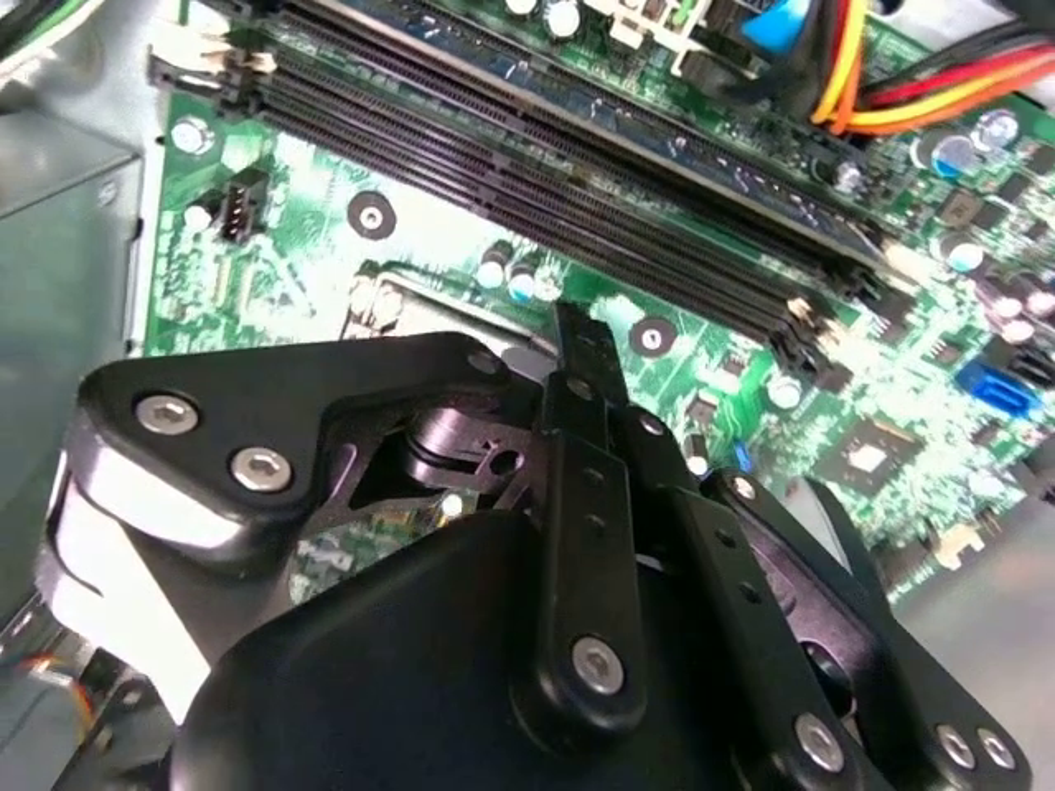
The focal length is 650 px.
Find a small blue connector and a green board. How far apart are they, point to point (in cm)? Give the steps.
Small blue connector: at (993, 388), depth: about 15.8 cm
Green board: at (332, 183), depth: about 15.2 cm
Offset in the image plane: about 16.6 cm
Depth offset = 15.8 - 15.2 = 0.6 cm
Straight-line distance = sqrt(offset in the image plane^2 + depth offset^2) = sqrt(16.6^2 + 0.6^2) = 16.6 cm
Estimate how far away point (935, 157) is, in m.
0.129
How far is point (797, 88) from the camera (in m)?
0.106
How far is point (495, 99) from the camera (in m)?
0.134
